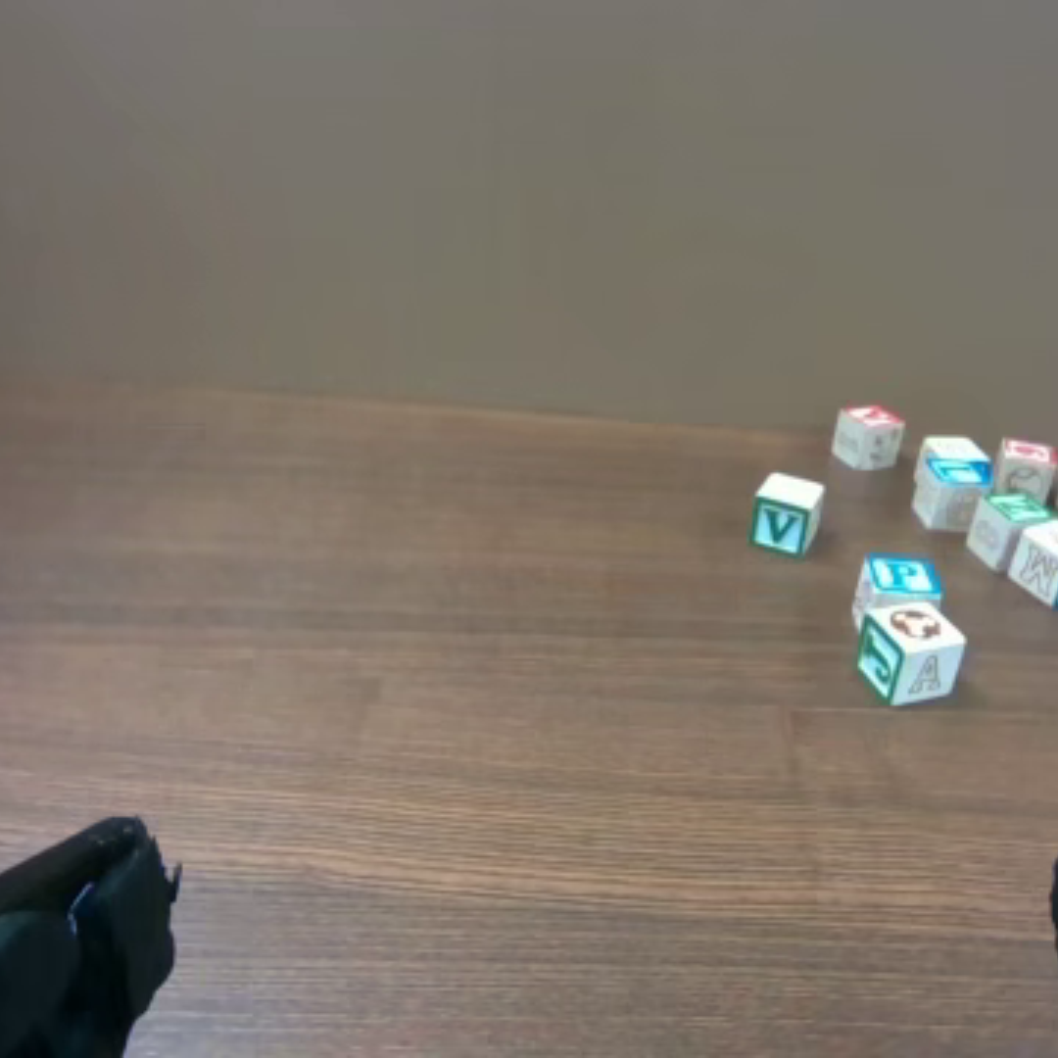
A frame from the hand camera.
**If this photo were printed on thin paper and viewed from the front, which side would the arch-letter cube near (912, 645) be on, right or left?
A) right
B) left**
A

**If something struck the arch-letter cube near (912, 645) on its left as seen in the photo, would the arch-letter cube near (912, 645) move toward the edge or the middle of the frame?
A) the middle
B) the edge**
B

